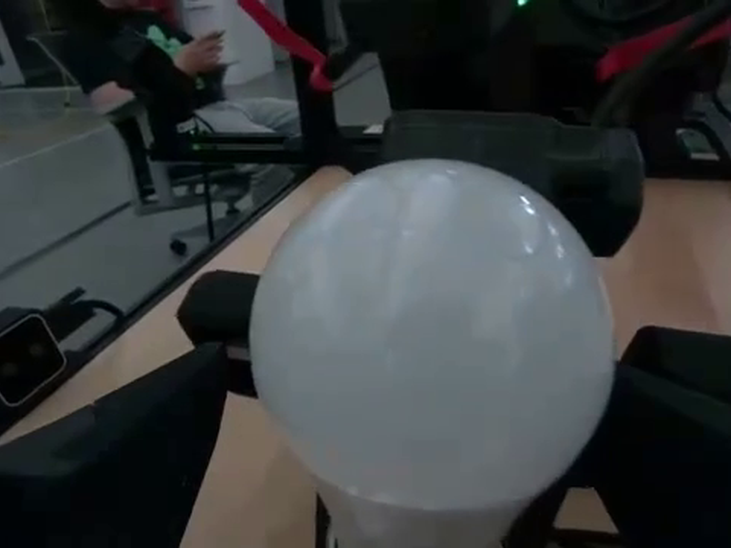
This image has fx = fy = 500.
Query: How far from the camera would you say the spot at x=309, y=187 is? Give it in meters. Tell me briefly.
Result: The spot at x=309, y=187 lies at roughly 0.566 m from the camera.
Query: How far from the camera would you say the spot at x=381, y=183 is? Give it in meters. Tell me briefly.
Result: The spot at x=381, y=183 lies at roughly 0.077 m from the camera.
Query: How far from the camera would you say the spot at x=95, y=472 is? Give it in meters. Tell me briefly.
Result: The spot at x=95, y=472 lies at roughly 0.060 m from the camera.
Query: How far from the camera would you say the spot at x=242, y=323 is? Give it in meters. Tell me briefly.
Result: The spot at x=242, y=323 lies at roughly 0.169 m from the camera.
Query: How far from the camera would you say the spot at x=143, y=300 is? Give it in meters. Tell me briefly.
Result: The spot at x=143, y=300 lies at roughly 0.384 m from the camera.
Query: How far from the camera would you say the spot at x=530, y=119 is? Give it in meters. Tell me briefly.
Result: The spot at x=530, y=119 lies at roughly 0.139 m from the camera.
